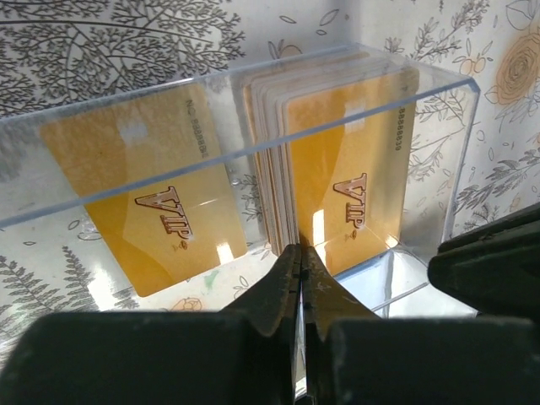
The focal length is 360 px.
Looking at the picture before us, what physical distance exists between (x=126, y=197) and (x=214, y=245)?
47mm

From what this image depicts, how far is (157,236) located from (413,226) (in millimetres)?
169

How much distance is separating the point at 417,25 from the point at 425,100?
0.041m

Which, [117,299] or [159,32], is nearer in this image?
[159,32]

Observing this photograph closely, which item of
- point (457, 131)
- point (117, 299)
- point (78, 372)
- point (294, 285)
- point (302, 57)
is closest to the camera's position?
point (78, 372)

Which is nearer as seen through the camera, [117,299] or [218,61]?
[218,61]

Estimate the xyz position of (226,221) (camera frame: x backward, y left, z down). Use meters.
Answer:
(-0.165, 0.019, 0.009)

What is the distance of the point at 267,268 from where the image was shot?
204 millimetres

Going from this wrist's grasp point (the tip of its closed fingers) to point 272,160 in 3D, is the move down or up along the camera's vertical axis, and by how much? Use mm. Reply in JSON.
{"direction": "up", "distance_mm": 36}

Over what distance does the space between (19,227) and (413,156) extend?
0.188 meters

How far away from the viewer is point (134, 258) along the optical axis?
151 millimetres

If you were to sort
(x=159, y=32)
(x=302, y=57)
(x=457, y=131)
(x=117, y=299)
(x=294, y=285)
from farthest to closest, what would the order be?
(x=457, y=131)
(x=117, y=299)
(x=302, y=57)
(x=159, y=32)
(x=294, y=285)

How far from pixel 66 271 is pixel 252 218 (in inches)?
3.19

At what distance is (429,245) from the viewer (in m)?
0.262

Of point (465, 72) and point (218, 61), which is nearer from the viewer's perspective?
point (218, 61)

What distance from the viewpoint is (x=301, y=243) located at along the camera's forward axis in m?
0.143

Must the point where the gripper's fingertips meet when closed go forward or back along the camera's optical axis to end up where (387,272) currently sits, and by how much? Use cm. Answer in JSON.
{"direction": "forward", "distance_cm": 9.2}

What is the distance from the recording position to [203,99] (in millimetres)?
137

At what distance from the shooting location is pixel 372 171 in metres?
0.140

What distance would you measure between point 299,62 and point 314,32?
0.013 m

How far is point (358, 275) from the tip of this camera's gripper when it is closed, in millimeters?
91

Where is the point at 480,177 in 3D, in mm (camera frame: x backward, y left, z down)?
(-243, -149, -18)

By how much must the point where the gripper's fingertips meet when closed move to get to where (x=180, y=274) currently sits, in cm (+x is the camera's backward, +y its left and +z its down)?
(-1.7, 5.2, 1.2)

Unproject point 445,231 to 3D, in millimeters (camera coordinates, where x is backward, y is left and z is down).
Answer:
(-260, -132, 22)

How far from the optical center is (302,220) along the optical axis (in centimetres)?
13.8

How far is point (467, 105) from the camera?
20.0 cm

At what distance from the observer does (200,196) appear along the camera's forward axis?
0.150 metres
